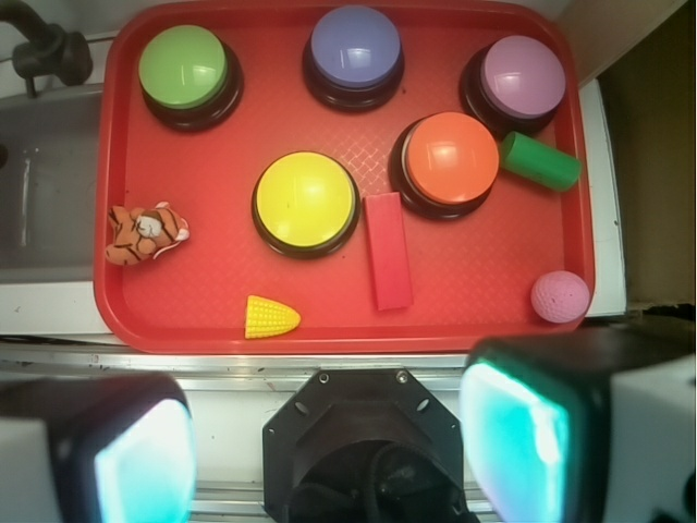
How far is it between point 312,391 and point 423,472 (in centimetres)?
10.2

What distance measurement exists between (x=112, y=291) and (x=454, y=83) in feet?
1.09

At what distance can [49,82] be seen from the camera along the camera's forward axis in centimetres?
30.3

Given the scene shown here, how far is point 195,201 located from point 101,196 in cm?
7.4

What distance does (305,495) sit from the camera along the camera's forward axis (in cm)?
19.5

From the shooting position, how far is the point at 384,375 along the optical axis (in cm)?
26.9

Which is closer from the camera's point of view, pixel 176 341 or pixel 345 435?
pixel 345 435

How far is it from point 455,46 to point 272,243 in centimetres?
23.5

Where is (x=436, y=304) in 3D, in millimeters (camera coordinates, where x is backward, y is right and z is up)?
(-287, 84, -30)

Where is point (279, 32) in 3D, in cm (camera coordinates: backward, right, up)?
(-30.4, -4.5, 20.5)

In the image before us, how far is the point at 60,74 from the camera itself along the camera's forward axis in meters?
0.28

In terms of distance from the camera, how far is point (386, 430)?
212 millimetres

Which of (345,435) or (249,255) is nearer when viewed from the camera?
(345,435)

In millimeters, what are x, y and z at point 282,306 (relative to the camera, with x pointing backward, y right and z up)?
(-276, -37, -31)

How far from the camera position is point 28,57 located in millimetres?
259

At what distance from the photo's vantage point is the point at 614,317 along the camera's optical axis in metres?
0.29

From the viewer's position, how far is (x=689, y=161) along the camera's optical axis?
0.25 m

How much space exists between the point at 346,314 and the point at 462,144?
0.16 meters

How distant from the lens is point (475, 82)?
0.28 metres

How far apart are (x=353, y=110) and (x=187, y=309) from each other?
0.694 feet
